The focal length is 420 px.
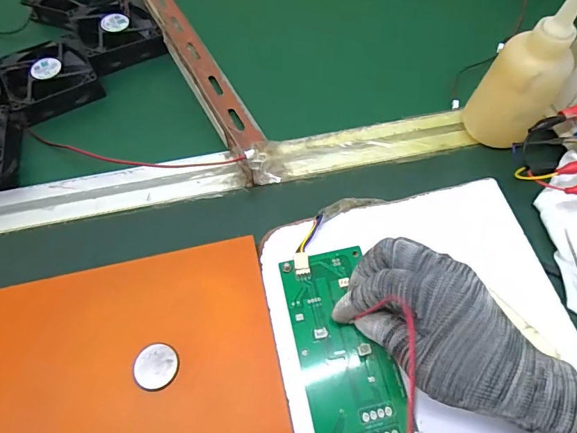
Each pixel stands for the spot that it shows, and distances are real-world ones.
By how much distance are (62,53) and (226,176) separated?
8.76 inches

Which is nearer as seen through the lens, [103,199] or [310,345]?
[310,345]

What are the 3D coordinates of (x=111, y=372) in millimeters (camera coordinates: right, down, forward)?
(-121, 106, 296)

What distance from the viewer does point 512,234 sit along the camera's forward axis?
0.35 m

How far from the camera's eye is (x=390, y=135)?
39.8 cm

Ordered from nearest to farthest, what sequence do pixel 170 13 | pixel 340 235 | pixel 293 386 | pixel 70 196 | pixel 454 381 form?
pixel 454 381 → pixel 293 386 → pixel 340 235 → pixel 70 196 → pixel 170 13

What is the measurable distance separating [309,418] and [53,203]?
275 millimetres

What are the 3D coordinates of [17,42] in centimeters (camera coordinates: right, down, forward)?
(-29.9, -19.3, 45.8)

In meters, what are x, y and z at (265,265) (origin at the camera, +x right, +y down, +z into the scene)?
(-0.017, 0.037, 0.324)

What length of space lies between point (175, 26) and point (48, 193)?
0.23 meters

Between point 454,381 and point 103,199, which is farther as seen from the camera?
point 103,199

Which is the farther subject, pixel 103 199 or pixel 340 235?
pixel 103 199

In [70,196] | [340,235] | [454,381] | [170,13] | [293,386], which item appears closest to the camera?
[454,381]

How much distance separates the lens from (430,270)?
0.26 metres

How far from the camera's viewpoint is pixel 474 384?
0.23 m

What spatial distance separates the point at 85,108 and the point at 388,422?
1.286ft

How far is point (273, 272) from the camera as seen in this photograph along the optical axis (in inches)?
12.63

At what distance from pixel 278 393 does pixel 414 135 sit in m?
0.26

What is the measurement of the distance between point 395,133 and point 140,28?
0.30 m

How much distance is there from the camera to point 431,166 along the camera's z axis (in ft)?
1.27

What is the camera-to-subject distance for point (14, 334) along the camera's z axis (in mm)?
290

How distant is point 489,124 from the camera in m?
0.37

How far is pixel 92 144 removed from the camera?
44.7 centimetres
